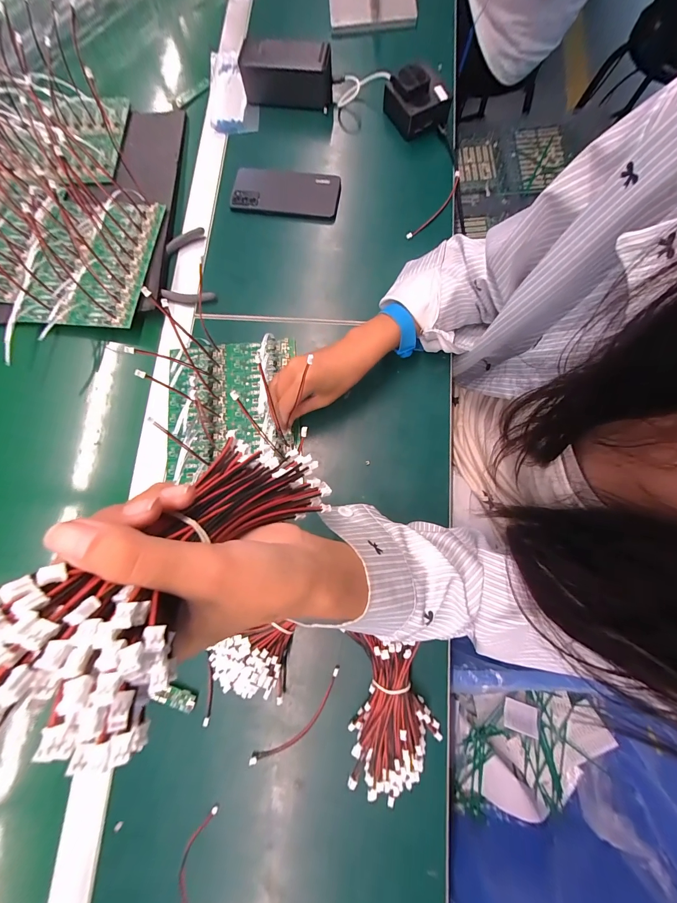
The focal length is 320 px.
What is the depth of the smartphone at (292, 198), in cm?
46.5
